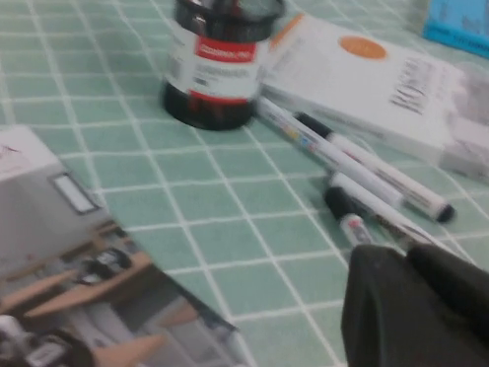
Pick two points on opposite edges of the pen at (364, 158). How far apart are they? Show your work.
Real span ≈ 15.9 cm
Edges: (296, 113), (452, 217)
Span in pixels = √((452 − 296)² + (217 − 113)²) = 187 px
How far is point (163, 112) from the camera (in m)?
0.54
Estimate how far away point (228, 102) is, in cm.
51.3
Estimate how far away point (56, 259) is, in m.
0.37
